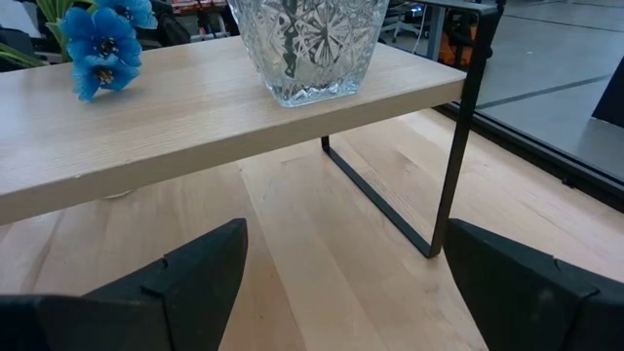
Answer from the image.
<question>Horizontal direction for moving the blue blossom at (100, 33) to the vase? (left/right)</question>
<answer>Right.</answer>
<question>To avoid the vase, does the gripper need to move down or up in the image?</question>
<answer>Down.</answer>
